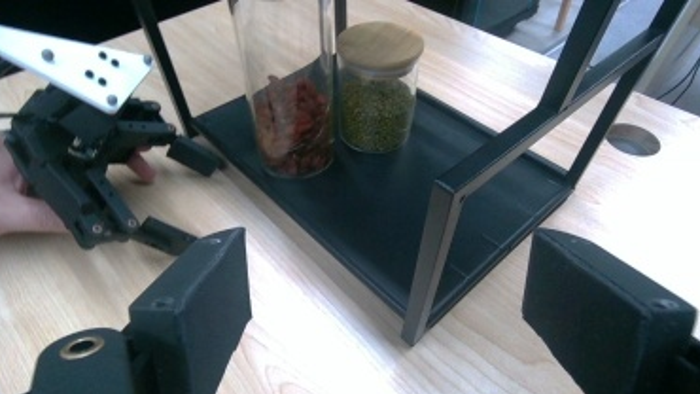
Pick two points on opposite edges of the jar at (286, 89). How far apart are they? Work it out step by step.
Real span: about 6.0 cm
Endpoints: (246, 89), (332, 89)
Apparent span = 332 - 246 = 86 px
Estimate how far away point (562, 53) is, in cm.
17.1
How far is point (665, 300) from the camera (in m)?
0.065
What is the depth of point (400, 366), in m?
0.256
